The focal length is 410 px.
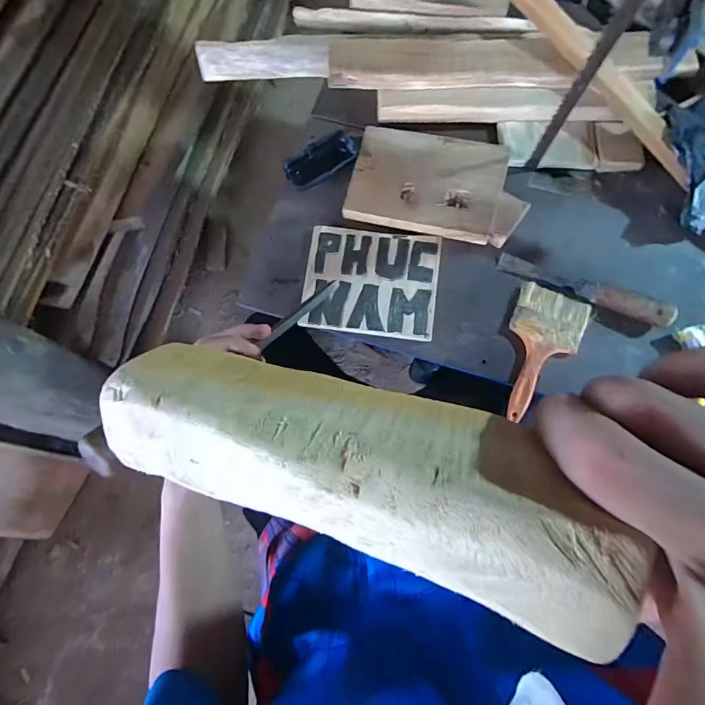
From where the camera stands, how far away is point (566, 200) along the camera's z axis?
1.978 feet

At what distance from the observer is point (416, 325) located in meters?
0.550

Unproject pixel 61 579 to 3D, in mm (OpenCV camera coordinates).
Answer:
(-819, 639, 1160)

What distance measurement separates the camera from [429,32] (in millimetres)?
629

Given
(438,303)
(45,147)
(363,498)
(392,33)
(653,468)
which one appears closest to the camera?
(653,468)

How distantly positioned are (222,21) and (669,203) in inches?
55.33

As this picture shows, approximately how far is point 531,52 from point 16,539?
5.295ft

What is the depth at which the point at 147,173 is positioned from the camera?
1.181 meters

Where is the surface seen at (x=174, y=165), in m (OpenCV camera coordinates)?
(-0.527, -0.553, 1.218)

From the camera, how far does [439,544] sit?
115 millimetres

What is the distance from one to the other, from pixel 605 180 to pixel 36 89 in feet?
4.258

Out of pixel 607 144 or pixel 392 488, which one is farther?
pixel 607 144

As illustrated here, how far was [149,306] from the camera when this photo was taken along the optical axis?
122.5cm

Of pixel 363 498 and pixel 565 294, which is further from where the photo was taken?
pixel 565 294

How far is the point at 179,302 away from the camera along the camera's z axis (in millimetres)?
1284

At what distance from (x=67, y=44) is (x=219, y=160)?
1.449 ft

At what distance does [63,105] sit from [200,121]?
34.5 cm

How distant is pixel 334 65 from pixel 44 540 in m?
1.403

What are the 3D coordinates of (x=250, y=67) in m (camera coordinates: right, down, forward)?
(-0.156, -0.435, 0.629)

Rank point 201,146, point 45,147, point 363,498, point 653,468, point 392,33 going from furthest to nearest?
1. point 201,146
2. point 45,147
3. point 392,33
4. point 363,498
5. point 653,468

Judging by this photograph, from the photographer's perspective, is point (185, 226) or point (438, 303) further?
point (185, 226)

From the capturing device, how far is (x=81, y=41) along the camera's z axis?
1075 mm

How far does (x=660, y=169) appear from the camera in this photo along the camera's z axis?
589 millimetres
